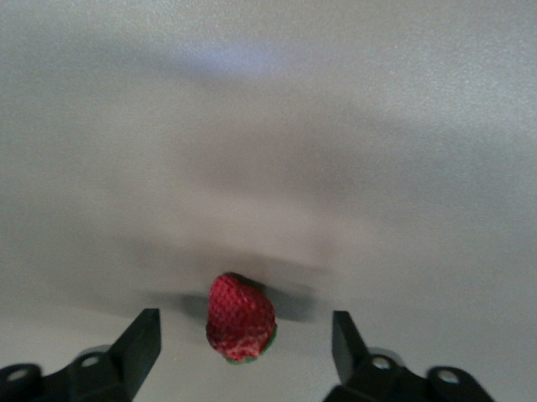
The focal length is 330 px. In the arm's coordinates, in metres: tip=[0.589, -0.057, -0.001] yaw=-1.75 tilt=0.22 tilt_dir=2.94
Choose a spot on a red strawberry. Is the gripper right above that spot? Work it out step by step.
Red strawberry: pixel (241, 326)
Where the gripper would land: (249, 320)
Error right in the picture: about -0.002 m
Error up in the picture: about 0.016 m
Picture right, in the arm's axes = (cos(yaw), sin(yaw)) = (cos(-1.75), sin(-1.75)) = (-0.178, -0.984)
Picture up, in the arm's axes = (-sin(yaw), cos(yaw)) = (0.984, -0.178)
Move = error right * picture right + error up * picture up = -0.002 * (-0.178, -0.984) + 0.016 * (0.984, -0.178) = (0.016, -0.001) m
Goal = tip + move = (0.589, -0.057) + (0.016, -0.001) = (0.605, -0.058) m
Distance to move = sqrt(0.016^2 + (-0.001)^2) = 0.016 m
Lined up (within 0.02 m)? 0.016 < 0.02, so yes
